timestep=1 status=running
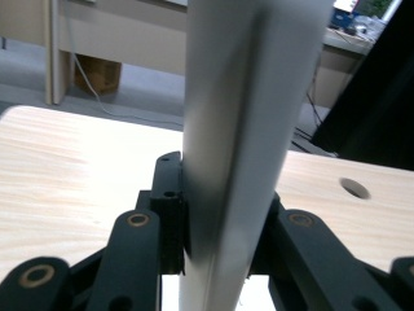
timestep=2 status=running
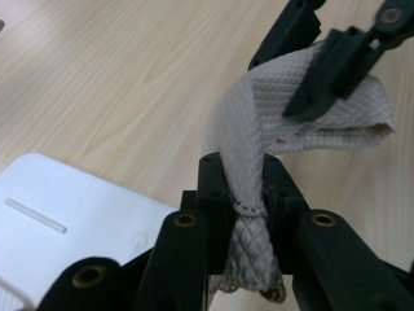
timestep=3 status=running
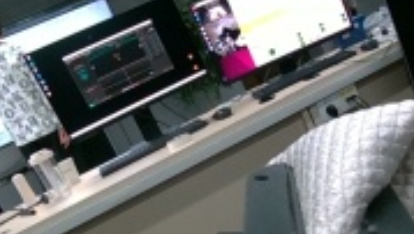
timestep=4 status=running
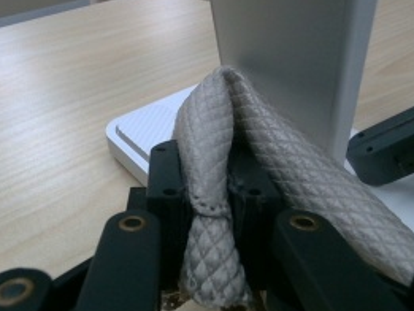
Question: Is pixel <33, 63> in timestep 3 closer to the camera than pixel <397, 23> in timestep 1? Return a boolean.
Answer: False

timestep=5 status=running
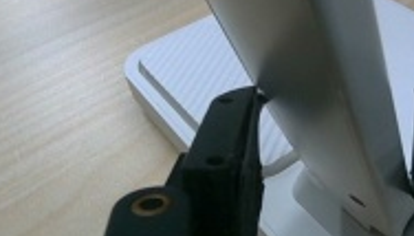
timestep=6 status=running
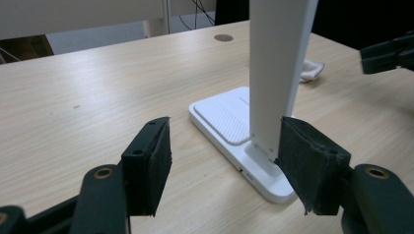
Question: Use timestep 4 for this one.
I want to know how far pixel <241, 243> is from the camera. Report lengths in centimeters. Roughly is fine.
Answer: 8 cm

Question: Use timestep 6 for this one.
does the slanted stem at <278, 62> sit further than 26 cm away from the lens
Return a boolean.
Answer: False

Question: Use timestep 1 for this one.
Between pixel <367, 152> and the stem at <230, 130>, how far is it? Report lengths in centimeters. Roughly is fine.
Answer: 166 cm

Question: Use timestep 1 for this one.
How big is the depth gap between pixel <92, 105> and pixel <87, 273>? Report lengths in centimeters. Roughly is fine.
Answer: 165 cm

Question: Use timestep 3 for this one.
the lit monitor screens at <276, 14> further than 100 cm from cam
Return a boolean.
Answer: True

